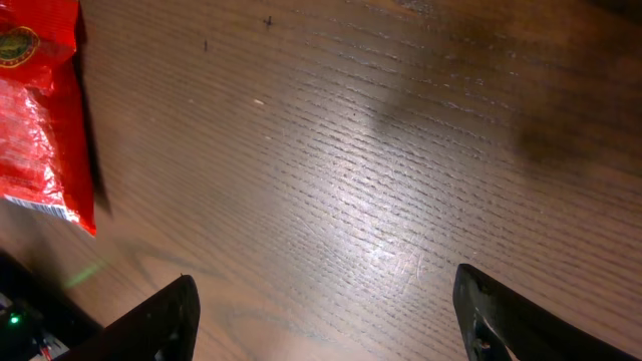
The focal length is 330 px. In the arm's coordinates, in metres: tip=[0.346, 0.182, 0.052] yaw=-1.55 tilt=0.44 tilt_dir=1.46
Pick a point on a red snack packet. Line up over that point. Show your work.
Red snack packet: pixel (45, 178)
Spot straight below the gripper: (378, 209)
Gap right in the picture: about -0.218 m
Gap up in the picture: about -0.011 m (as if seen from straight overhead; perspective puts the point's pixel above the landing spot)
Picture right, in the arm's axes = (cos(yaw), sin(yaw)) = (cos(-1.55), sin(-1.55)) = (0.021, -1.000)
Picture up, in the arm's axes = (-sin(yaw), cos(yaw)) = (1.000, 0.021)
Move = gap right * picture right + gap up * picture up = -0.218 * (0.021, -1.000) + (-0.011) * (1.000, 0.021) = (-0.016, 0.218) m
New position = tip + move = (0.346, 0.182) + (-0.016, 0.218) = (0.330, 0.400) m
Distance to move = sqrt((-0.016)^2 + 0.218^2) = 0.219 m
Already lined up (within 0.02 m)? 0.219 >= 0.02, so no
